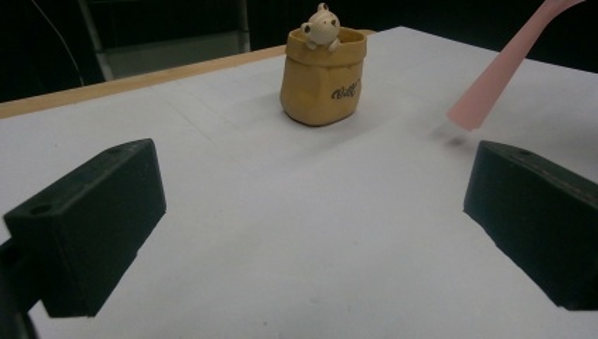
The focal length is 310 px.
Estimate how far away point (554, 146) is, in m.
0.292
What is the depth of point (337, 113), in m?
0.303
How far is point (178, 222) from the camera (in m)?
0.201
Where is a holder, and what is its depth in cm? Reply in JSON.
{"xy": [323, 81], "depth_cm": 27.8}
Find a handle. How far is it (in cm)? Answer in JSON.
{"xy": [487, 91], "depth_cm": 25.0}
